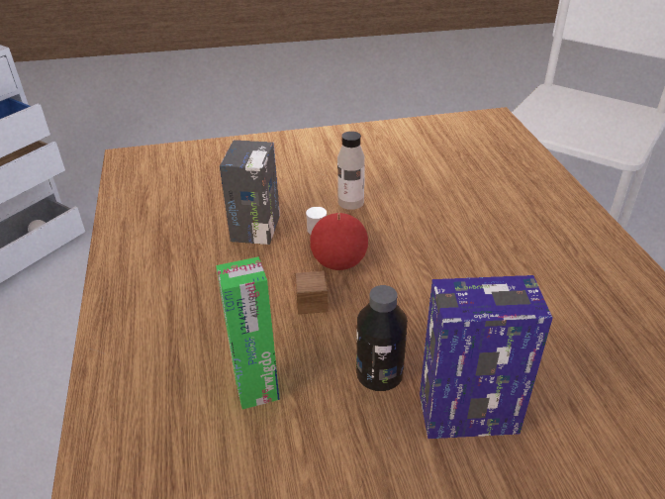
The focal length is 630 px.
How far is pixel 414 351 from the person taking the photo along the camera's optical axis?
0.786 metres

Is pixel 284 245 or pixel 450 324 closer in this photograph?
pixel 450 324

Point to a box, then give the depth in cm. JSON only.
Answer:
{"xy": [249, 331], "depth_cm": 65.0}

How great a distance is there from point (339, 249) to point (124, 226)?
0.373 m

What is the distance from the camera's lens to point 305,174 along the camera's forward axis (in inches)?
44.17

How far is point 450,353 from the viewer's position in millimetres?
601

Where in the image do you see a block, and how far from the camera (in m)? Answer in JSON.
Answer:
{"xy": [311, 292], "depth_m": 0.819}

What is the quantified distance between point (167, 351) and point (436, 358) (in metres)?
0.359

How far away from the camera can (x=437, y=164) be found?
114.3cm

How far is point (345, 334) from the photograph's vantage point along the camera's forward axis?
0.812 meters

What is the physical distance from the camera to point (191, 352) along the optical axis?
79.1 cm

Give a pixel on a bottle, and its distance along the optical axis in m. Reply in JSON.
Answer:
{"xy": [381, 341], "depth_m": 0.686}

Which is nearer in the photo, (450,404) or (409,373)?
(450,404)

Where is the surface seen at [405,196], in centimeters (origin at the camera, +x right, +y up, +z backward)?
(12.4, 9.0, -106.2)

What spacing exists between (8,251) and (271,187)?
1.481 metres

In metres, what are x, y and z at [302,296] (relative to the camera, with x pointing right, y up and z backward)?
(-0.039, -0.062, -0.821)

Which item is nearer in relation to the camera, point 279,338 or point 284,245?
point 279,338

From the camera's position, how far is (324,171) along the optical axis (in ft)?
3.704

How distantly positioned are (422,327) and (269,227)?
284 millimetres

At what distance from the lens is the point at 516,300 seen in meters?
0.595
